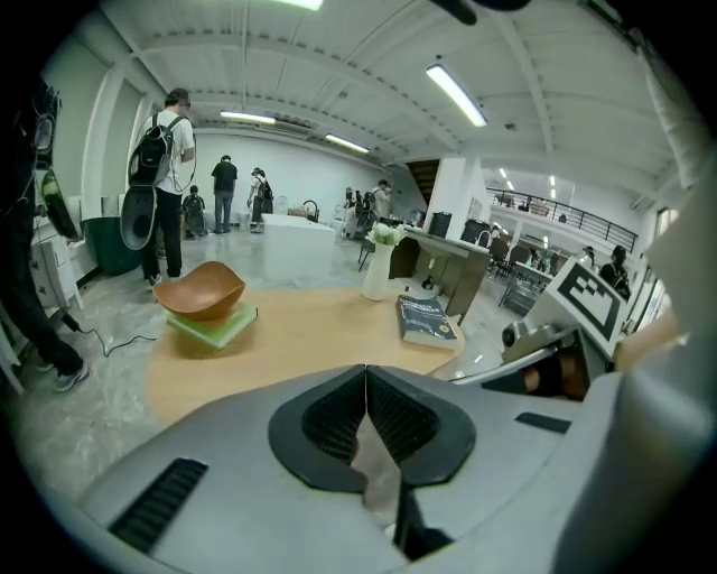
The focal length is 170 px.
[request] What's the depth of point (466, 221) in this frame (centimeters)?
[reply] About 314.0 centimeters from the camera.
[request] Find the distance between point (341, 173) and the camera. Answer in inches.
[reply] Approximately 171.1 inches.
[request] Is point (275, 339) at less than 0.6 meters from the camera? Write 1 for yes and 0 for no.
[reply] 1
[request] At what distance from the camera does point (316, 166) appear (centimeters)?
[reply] Estimated at 398.9 centimeters.
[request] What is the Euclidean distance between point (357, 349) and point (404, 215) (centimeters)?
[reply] Just about 539.2 centimeters.
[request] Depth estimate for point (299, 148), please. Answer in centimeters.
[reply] Around 357.5 centimeters.
